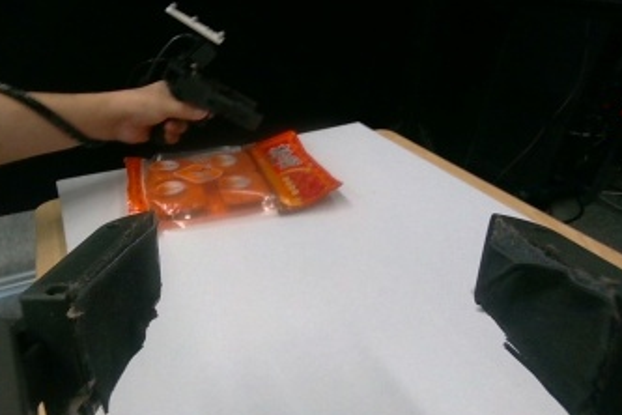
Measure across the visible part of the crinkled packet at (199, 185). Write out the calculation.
Actual size ≈ 25.4 cm
Edges: (128, 197), (320, 166)
Size in pixels = √((320 - 128)² + (197 - 166)²) = 194 px
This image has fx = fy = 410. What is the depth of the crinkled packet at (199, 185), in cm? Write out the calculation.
Distance from the camera = focal length · actual size / size in pixels = 410 · 25.4 / 194 = 53.7 cm
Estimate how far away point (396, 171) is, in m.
0.582
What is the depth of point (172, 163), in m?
0.548
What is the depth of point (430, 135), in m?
1.634
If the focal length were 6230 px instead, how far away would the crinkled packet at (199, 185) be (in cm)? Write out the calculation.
Distance from the camera = focal length · actual size / size in pixels = 6230 · 25.4 / 194 = 815.7 cm
